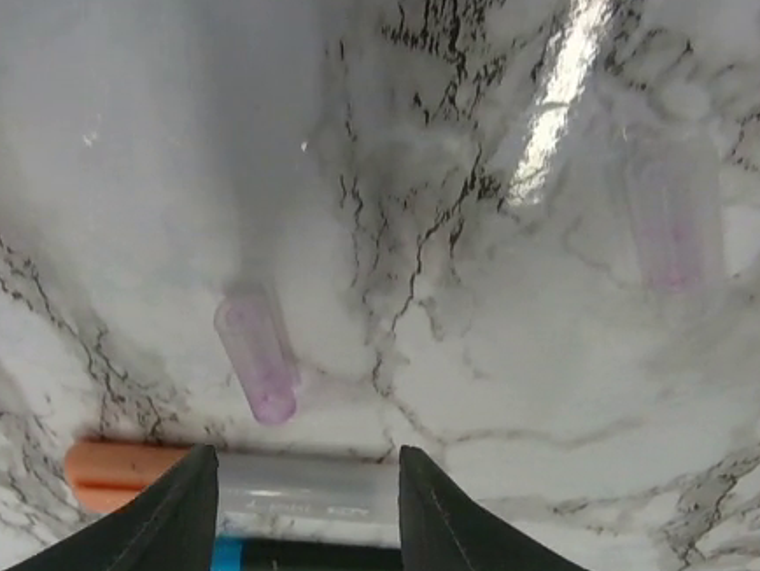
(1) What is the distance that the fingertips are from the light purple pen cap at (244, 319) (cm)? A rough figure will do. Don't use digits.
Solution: four centimetres
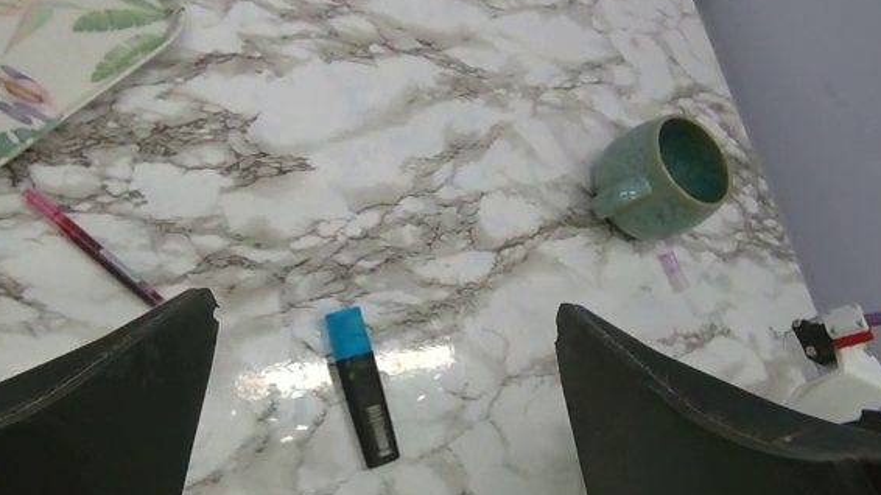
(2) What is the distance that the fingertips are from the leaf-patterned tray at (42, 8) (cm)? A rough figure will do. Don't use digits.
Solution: forty centimetres
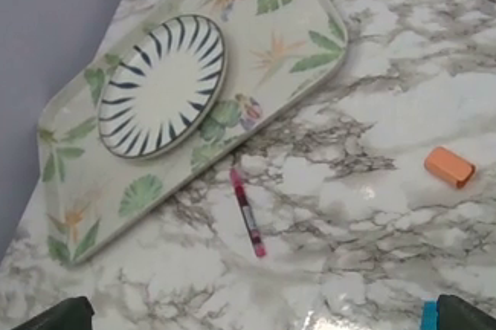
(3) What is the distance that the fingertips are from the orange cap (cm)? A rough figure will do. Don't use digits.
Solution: thirty-eight centimetres
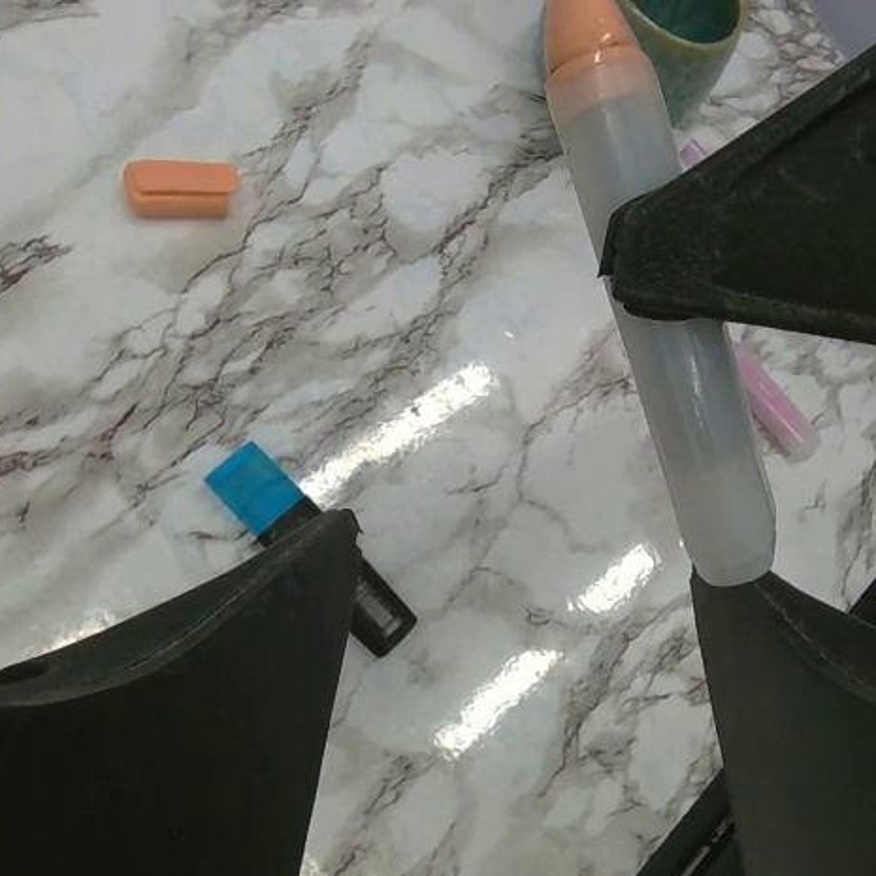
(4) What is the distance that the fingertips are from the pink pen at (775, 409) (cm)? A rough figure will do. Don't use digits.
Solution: thirty-two centimetres
